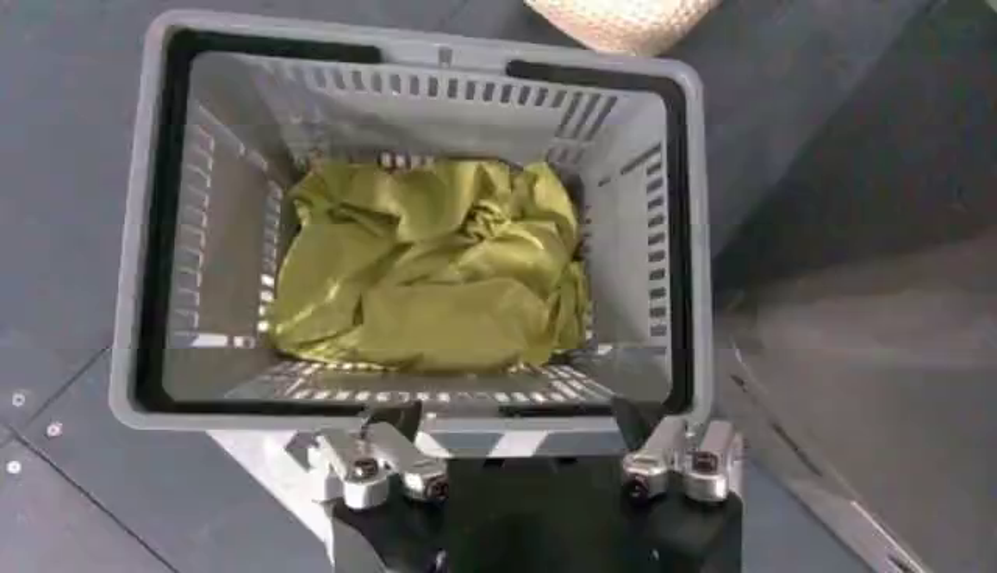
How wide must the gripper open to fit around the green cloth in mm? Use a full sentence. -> The green cloth has a width of 207mm.
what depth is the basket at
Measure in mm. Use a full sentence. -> The camera sees the basket at a depth of 432mm.
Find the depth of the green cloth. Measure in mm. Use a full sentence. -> The picture puts the green cloth at a depth of 513mm.
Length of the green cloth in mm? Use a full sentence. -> Judging from the image, the green cloth is about 297mm long.
